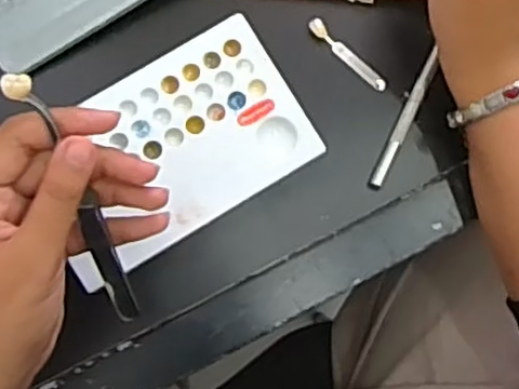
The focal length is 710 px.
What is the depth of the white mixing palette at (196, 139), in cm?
39.7
